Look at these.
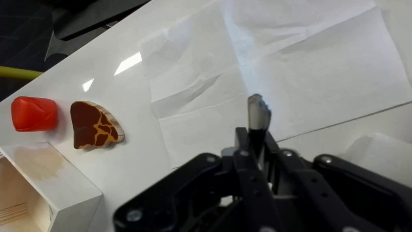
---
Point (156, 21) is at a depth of 27.9 centimetres.
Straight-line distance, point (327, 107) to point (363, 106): 2.7 centimetres.
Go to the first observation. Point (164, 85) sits 27.4 centimetres from the camera.
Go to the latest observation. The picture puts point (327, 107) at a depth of 20.7 centimetres.
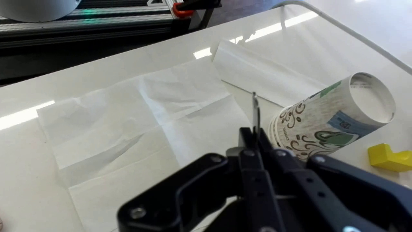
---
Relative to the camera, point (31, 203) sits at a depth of 22.9 centimetres.
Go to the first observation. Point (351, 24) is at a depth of 19.8 centimetres.
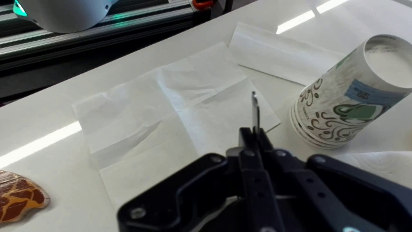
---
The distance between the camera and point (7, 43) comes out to 40.4 centimetres.
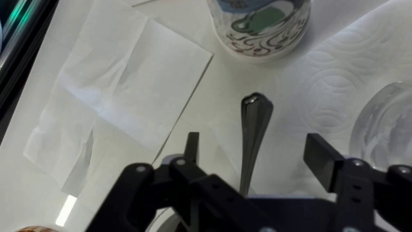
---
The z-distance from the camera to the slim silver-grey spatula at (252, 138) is 15.6 centimetres.
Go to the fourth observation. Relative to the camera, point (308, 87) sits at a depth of 21.8 centimetres.
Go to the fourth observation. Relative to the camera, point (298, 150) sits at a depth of 22.4 centimetres.
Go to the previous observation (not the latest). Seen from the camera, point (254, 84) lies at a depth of 34.4 centimetres.
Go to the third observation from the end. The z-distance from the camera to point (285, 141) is 31.0 centimetres.
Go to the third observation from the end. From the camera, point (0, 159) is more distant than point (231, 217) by 15.0 centimetres.
